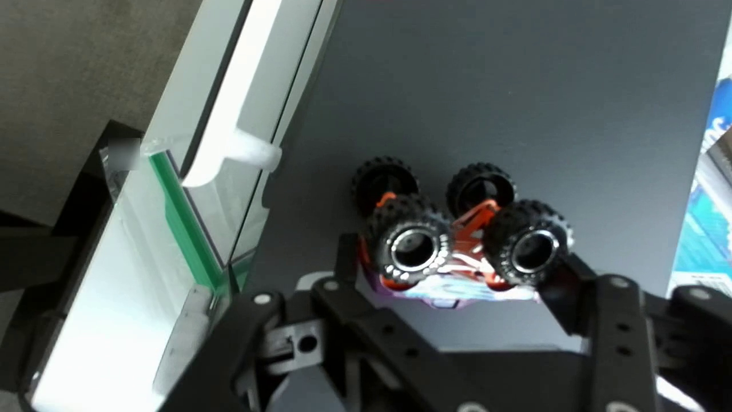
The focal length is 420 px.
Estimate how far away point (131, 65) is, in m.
1.018
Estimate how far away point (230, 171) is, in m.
0.357
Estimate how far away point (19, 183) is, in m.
0.966
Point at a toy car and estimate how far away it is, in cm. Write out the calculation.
Location: (438, 261)
Opposite edges: (365, 229), (572, 242)
Span in pixels = sqrt((572 - 365)^2 + (242 - 229)^2) = 207 px
Physical span: about 6.9 cm
Distance from the camera = focal length * physical span / span in pixels = 420 * 6.9 / 207 = 14.0 cm
